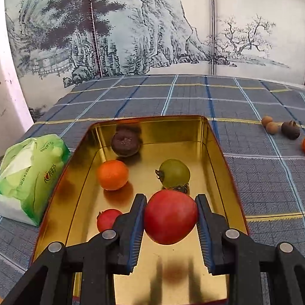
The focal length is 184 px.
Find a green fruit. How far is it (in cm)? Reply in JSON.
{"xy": [174, 173], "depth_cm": 20.0}
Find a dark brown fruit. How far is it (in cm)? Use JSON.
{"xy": [125, 144], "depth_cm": 25.6}
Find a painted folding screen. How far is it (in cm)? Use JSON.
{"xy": [142, 9], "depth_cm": 55.5}
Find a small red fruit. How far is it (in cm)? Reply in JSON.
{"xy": [107, 218], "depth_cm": 15.7}
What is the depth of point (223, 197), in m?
0.19
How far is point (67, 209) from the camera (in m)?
0.17
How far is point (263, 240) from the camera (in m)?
0.16
